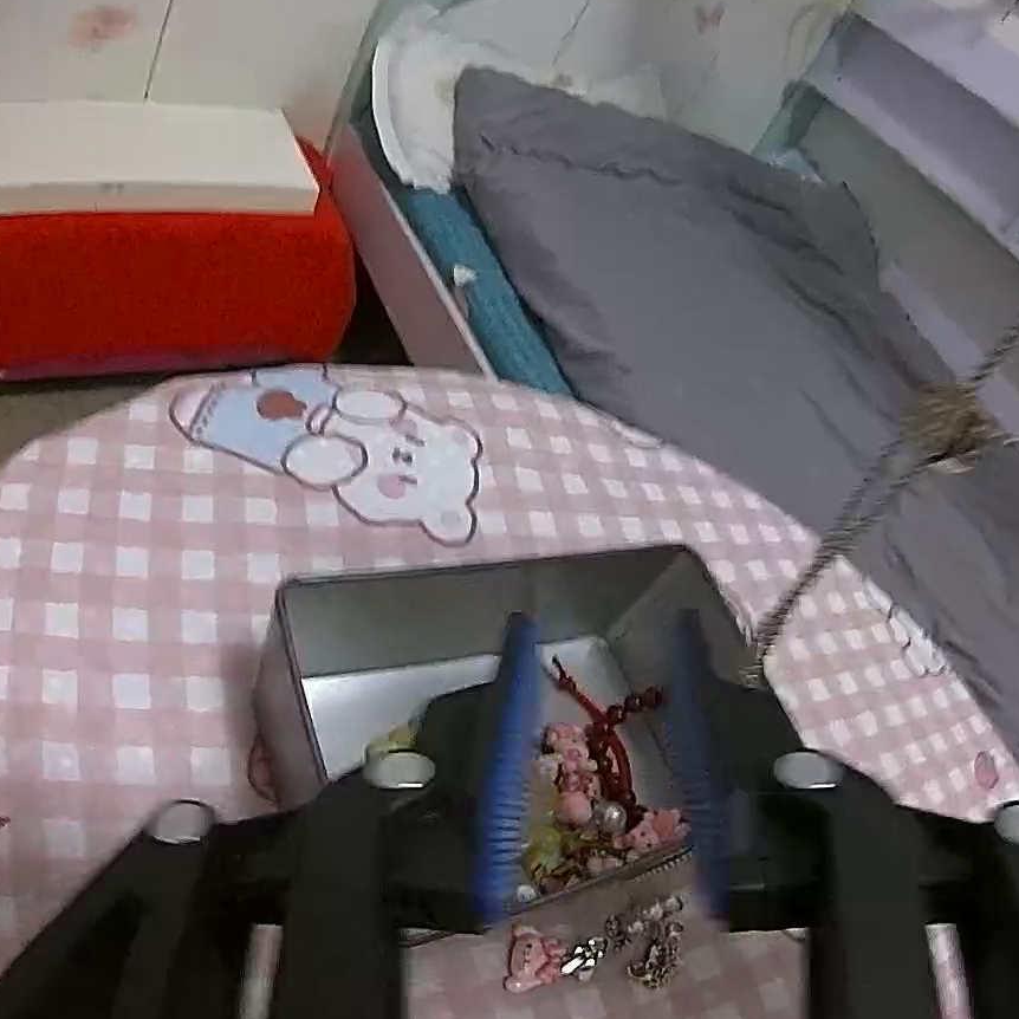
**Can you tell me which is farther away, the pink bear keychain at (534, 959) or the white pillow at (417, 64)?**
white pillow

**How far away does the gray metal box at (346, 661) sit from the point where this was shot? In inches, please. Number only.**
8.3

